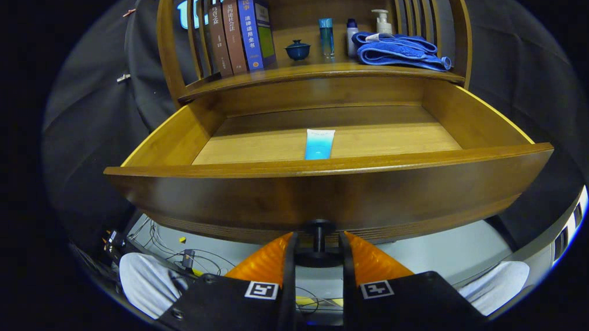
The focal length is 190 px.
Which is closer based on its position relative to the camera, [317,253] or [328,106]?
[317,253]

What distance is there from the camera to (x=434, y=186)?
101mm

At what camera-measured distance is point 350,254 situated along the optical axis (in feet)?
0.326

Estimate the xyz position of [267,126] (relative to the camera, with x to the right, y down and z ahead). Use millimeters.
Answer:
(-55, -89, 376)

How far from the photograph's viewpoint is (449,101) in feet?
0.752

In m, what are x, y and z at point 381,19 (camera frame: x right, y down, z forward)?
(0.216, -0.453, 0.322)

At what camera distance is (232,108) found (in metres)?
0.421

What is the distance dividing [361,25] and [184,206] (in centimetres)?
65.6

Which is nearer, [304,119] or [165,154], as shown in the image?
[165,154]

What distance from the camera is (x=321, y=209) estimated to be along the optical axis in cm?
12.5

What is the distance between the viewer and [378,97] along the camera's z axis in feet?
1.168

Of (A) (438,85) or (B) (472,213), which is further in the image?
(A) (438,85)

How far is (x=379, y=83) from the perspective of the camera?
331 mm

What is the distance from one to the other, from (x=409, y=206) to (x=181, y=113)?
358 millimetres

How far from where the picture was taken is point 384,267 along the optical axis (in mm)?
80

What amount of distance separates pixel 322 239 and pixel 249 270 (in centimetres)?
5.7

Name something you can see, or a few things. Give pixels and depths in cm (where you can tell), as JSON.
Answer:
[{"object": "small dark knob", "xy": [319, 228], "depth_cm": 13.0}, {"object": "white bottle", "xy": [352, 36]}, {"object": "small dark blue lidded cup", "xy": [297, 49], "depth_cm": 39.5}, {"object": "slim clear blue bottle", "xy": [326, 36]}, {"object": "folded blue towel", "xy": [400, 52], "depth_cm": 23.2}, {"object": "countertop", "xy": [316, 73], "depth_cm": 25.1}]

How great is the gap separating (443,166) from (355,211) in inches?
2.68
